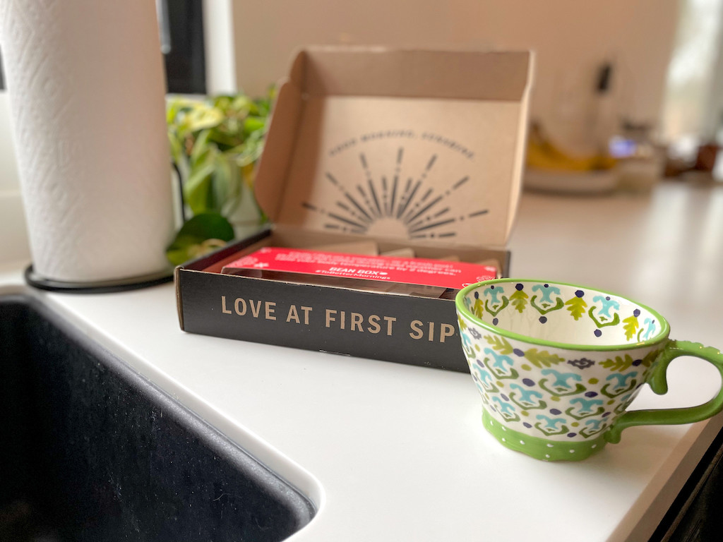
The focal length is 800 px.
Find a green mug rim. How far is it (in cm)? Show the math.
Position in the image: (554, 343)
Endpoints: (455, 303), (667, 334)
Size in the image = √((667 − 455)² + (334 − 303)²) = 214 px
Actual size ≈ 12.0 cm
Distance from the camera = focal length × actual size ÷ size in the image = 800 × 12.0 ÷ 214 = 44.9 cm
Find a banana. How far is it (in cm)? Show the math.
Position in the image: (560, 157)
Endpoints: (527, 146), (609, 169)
Size in the image = √((609 − 527)² + (169 − 146)²) = 85 px
Actual size ≈ 15.2 cm
Distance from the camera = focal length × actual size ÷ size in the image = 800 × 15.2 ÷ 85 = 143.1 cm
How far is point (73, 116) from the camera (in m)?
0.63
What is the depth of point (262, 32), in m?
0.99
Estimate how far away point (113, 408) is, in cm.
57.5
